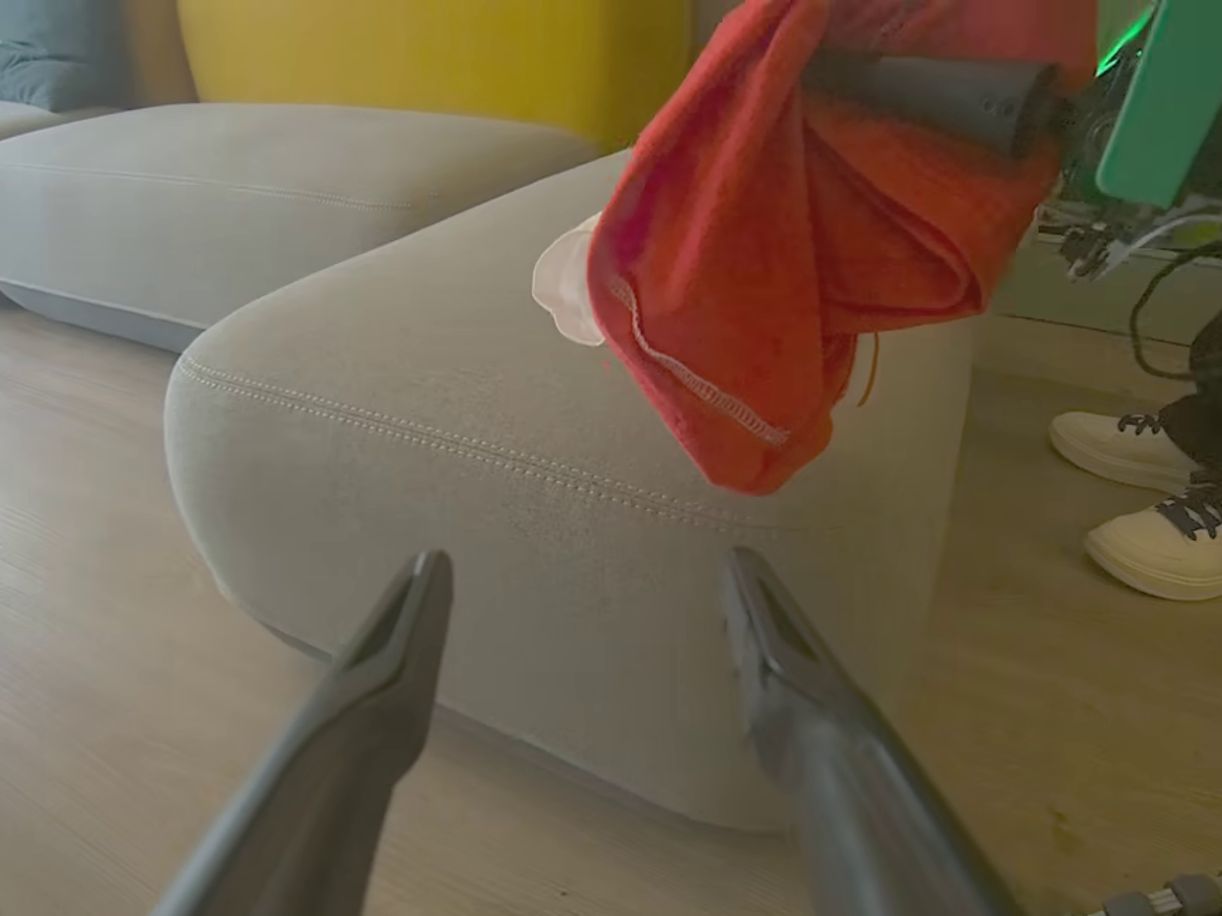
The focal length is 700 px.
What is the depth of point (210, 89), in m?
1.373
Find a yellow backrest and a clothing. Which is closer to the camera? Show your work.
Yellow backrest: at (569, 65), depth ≈ 111.7 cm
Clothing: at (813, 223), depth ≈ 23.1 cm
Comparison: 23.1 < 111.7
Closer: clothing
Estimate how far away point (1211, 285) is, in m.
1.261
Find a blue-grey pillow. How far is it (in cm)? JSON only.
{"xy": [54, 68], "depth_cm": 130.5}
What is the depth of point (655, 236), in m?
0.217
